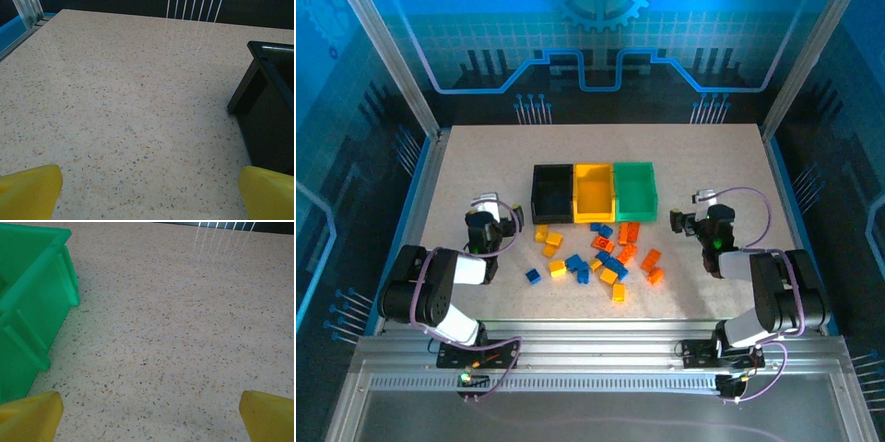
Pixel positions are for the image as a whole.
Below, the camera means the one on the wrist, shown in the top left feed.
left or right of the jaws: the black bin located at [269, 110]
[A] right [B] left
[A] right
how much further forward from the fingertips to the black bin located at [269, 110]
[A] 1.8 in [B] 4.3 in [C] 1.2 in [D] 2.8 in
[D] 2.8 in
